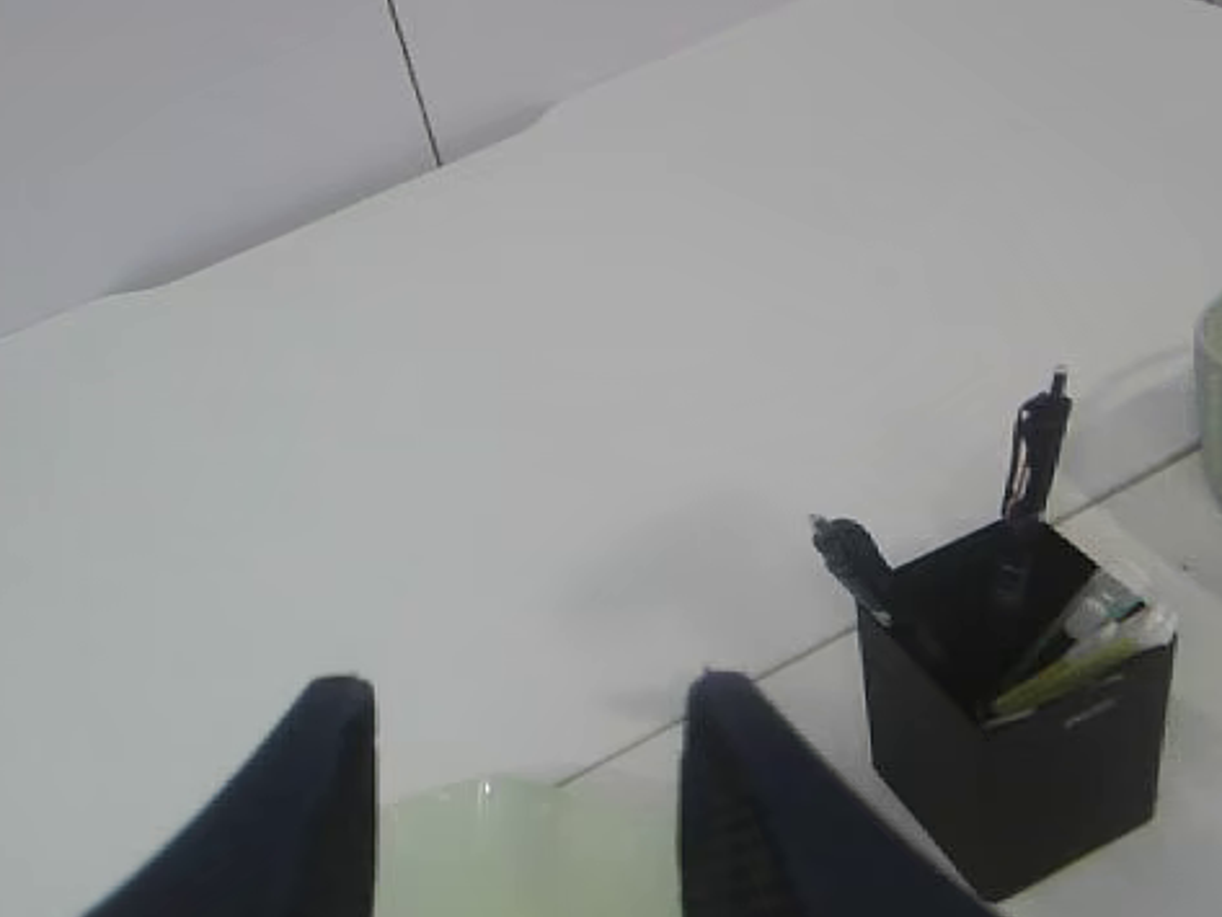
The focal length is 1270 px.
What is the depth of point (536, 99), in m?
1.058
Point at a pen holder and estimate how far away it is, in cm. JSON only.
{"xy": [1021, 794], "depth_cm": 42.6}
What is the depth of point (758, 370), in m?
0.733
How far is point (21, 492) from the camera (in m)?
0.824
